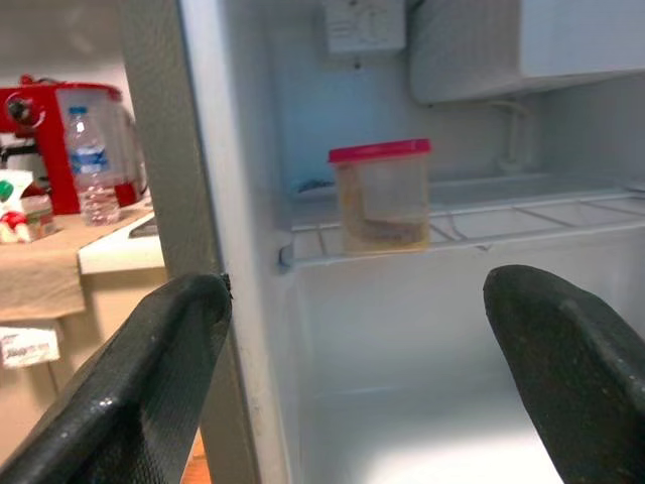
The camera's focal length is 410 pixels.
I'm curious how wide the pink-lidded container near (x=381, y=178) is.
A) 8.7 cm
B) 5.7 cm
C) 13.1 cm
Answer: B)
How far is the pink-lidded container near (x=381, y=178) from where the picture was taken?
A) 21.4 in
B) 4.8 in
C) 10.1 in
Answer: C)
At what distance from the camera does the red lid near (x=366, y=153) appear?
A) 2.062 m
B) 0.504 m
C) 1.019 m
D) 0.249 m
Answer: D)
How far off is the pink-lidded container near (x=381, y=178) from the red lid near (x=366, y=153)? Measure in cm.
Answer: 1.9 cm
